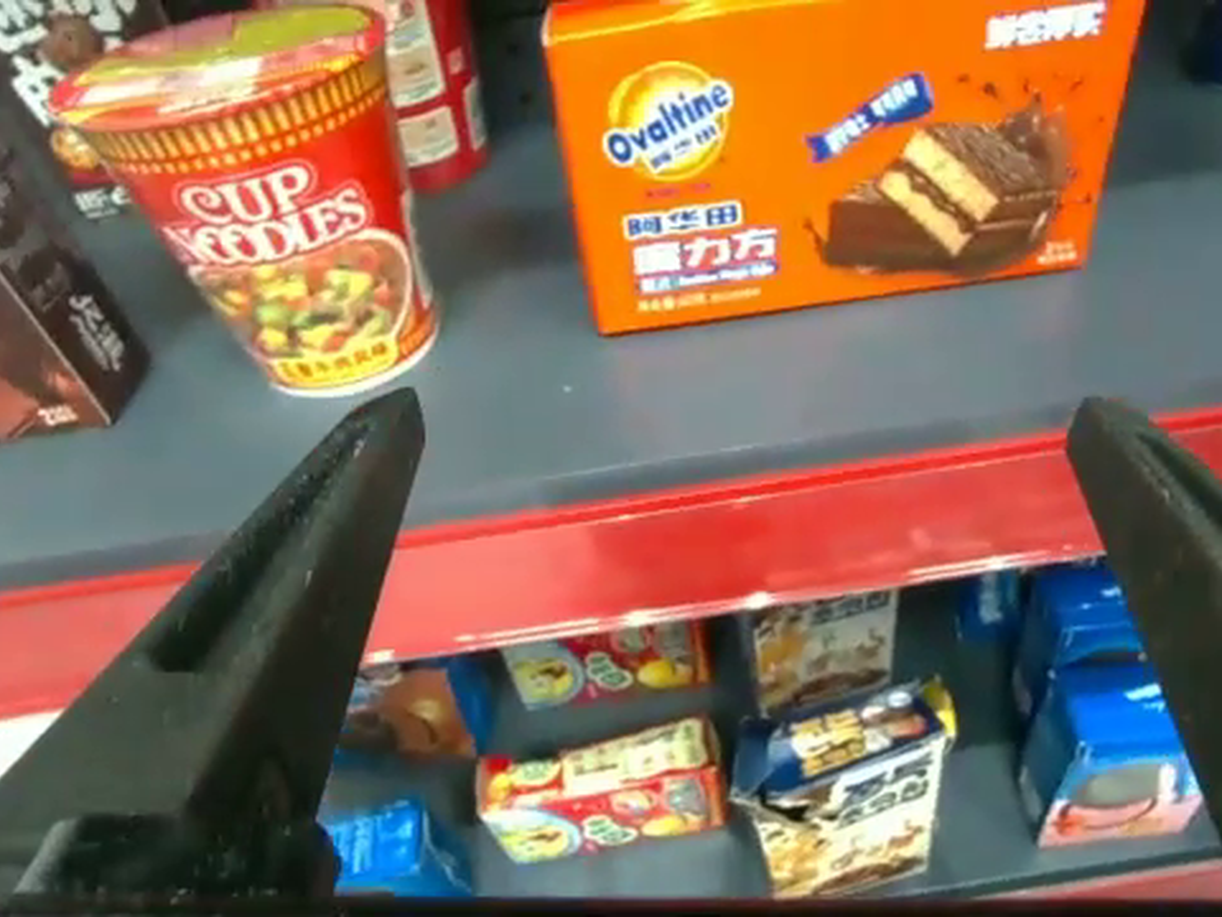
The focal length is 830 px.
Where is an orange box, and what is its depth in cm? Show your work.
Pixel: (846, 154)
Opposite edges: (566, 168), (1106, 168)
Size in the image = 1106 − 566 = 540 px
Actual size ≈ 19.8 cm
Depth = focal length × actual size ÷ size in the image = 830 × 19.8 ÷ 540 = 30.4 cm
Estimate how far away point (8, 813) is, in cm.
6.3
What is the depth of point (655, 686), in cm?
77.0
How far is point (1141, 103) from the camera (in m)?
0.41
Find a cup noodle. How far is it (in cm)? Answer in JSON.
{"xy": [260, 217], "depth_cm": 26.6}
